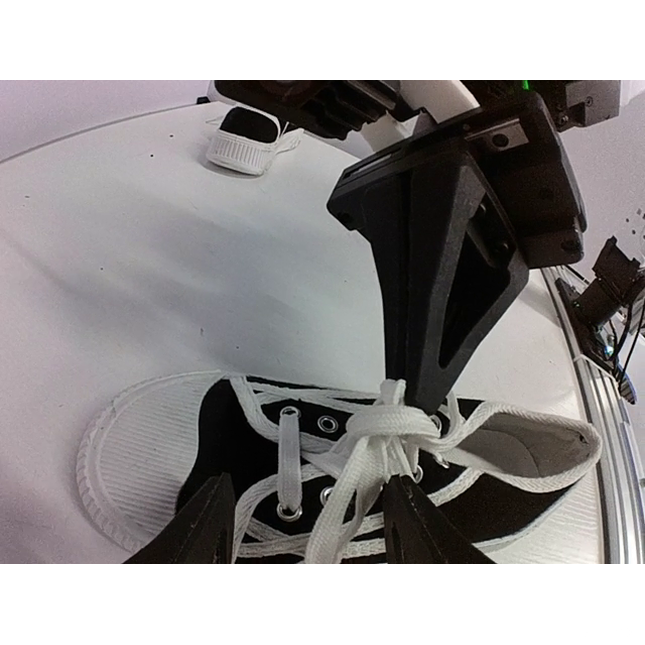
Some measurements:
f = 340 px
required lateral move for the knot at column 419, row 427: Right.
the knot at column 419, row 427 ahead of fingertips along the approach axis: 0.8cm.
